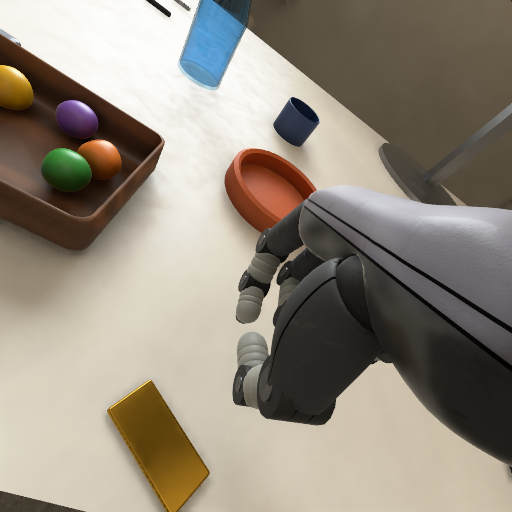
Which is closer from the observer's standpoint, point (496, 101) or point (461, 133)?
point (496, 101)

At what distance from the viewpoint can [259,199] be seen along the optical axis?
1.060ft

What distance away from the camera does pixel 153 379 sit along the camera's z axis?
16.9 cm

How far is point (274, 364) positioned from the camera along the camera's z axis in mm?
92

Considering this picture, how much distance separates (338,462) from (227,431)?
0.088m

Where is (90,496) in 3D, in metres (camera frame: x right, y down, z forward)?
(-0.073, 0.107, 0.129)

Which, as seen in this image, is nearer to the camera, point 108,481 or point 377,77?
point 108,481

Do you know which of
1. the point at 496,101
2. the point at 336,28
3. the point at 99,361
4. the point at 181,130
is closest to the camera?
the point at 99,361

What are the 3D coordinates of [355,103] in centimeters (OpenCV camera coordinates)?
(59.4, -91.1, 173.5)

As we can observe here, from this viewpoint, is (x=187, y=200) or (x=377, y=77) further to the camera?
(x=377, y=77)

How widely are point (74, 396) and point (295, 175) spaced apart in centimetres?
31.9

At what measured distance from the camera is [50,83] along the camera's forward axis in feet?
0.748

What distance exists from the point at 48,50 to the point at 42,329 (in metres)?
0.284

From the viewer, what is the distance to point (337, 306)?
0.245 feet

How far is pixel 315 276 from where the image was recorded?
0.082 meters

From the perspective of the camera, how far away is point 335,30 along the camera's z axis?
1516 millimetres

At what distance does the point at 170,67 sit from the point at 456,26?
68.62 inches

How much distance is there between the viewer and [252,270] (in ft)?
0.539

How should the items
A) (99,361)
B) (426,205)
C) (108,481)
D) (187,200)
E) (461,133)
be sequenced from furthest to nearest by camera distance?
(461,133) > (187,200) > (99,361) > (108,481) > (426,205)

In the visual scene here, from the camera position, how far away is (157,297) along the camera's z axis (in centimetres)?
19.8

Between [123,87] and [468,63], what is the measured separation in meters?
1.923

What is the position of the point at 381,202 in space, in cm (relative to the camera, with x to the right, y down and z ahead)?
(3.6, -1.5, 8.4)

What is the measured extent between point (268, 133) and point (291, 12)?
1.509 m
